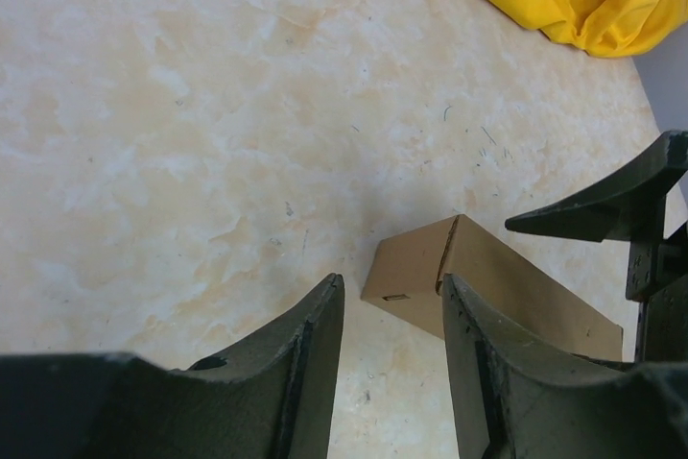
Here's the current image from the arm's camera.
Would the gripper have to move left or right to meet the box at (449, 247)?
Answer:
Right
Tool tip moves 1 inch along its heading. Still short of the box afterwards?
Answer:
Yes
